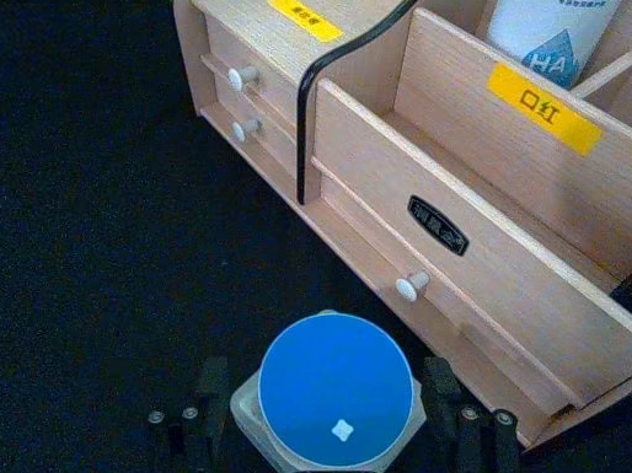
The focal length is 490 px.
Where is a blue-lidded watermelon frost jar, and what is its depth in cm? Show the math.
Pixel: (338, 388)
Edges: (269, 346), (395, 458)
Span in pixels = √((395 − 269)² + (458 − 346)²) = 169 px
Real span ≈ 5.7 cm
Distance = focal length × real span / span in pixels = 490 × 5.7 / 169 = 16.5 cm
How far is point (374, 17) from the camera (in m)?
0.256
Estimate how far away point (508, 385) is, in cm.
21.1
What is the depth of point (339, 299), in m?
0.248
